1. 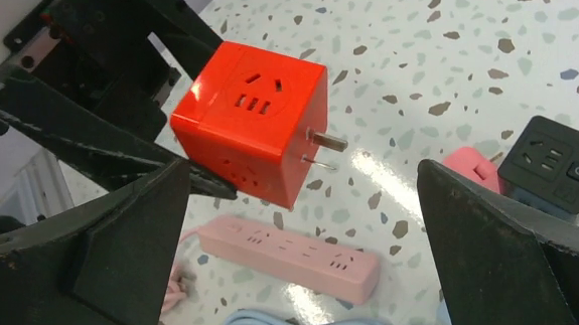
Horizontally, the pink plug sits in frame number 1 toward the right.
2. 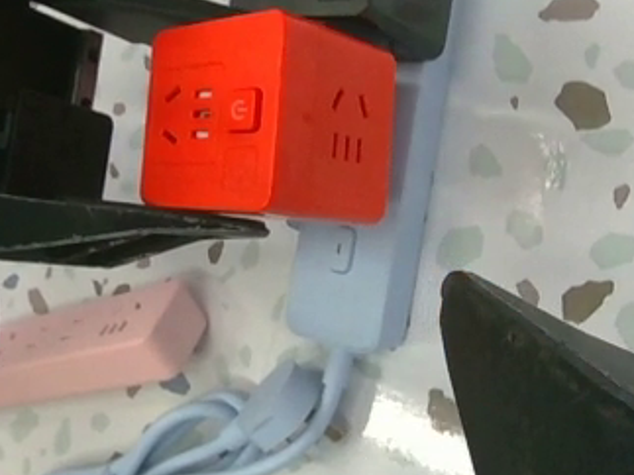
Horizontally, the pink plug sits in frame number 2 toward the left.
